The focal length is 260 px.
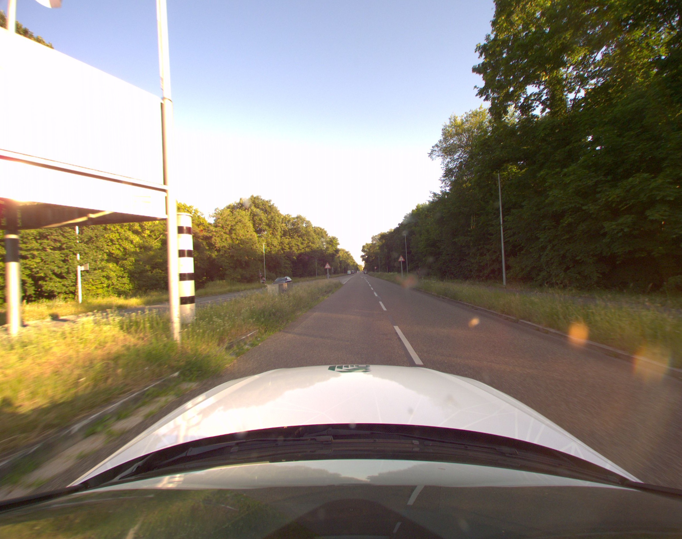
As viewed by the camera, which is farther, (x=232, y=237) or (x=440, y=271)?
(x=232, y=237)

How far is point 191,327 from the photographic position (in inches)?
190

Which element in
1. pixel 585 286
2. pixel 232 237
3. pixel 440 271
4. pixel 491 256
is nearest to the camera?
pixel 585 286

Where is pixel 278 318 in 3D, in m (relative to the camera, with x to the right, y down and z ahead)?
(-1.88, 1.39, 7.14)

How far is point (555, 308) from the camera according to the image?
5994 millimetres

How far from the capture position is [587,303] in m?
6.49

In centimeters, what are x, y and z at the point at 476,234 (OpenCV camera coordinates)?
(1189, -297, 2314)

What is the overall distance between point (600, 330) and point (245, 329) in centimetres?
747

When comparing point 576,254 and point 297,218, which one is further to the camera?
point 297,218

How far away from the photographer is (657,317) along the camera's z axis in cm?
464

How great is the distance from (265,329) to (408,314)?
497 cm

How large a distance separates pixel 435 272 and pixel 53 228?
33.2m

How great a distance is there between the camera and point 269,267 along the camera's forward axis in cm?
6577

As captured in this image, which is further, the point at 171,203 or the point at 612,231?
the point at 612,231

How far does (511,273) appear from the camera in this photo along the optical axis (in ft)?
55.8

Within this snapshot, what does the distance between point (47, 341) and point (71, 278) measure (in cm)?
2339

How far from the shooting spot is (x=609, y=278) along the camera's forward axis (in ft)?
39.7

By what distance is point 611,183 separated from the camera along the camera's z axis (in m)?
10.5

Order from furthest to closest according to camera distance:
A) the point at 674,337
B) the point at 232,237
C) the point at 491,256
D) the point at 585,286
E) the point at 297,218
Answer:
1. the point at 297,218
2. the point at 232,237
3. the point at 491,256
4. the point at 585,286
5. the point at 674,337

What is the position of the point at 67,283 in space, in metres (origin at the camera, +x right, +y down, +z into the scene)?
(-21.51, 1.19, 19.71)

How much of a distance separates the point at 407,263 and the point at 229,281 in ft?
115

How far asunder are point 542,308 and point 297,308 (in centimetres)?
716

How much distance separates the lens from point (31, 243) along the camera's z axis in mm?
17093
